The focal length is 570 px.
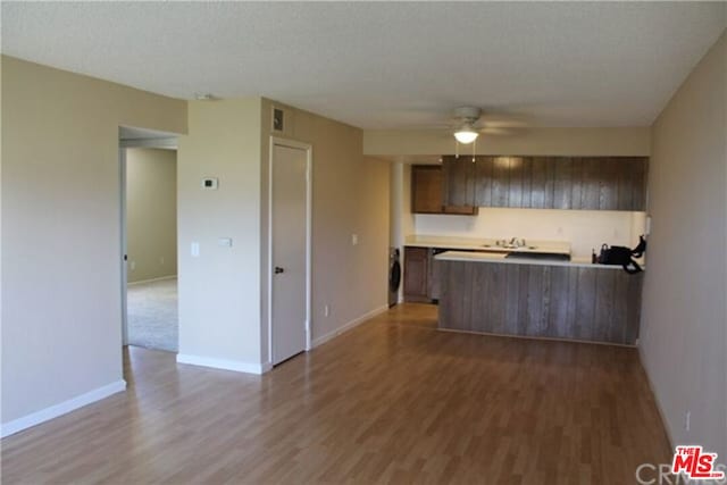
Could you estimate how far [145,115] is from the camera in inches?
182

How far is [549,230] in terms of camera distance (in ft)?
27.3

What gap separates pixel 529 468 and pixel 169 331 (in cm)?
461

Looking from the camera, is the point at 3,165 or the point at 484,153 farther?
the point at 484,153

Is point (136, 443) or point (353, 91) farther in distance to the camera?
point (353, 91)

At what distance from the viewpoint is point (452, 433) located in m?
3.75

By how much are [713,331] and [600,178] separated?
14.2 feet

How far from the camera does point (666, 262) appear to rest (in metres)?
4.27

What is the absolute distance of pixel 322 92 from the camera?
4.52 metres

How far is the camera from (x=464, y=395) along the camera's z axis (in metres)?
4.50

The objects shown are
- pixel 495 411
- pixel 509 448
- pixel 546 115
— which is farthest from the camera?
pixel 546 115

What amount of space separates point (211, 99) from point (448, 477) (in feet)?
11.7

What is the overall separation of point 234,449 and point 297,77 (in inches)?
99.0

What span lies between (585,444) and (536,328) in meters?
3.06

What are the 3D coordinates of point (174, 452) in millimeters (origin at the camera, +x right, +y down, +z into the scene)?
(-1144, 1271, 3420)

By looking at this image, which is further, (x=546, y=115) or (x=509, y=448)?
(x=546, y=115)

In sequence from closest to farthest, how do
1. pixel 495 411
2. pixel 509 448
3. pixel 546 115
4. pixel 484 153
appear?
pixel 509 448
pixel 495 411
pixel 546 115
pixel 484 153

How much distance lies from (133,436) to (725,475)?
3.27 meters

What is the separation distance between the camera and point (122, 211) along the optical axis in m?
5.96

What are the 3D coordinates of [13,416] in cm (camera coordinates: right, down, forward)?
(-227, 112, 366)

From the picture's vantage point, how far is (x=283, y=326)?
17.5 ft

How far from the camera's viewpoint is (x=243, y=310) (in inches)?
196

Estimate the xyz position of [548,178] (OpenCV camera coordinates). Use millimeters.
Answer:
(2250, -775, 6891)
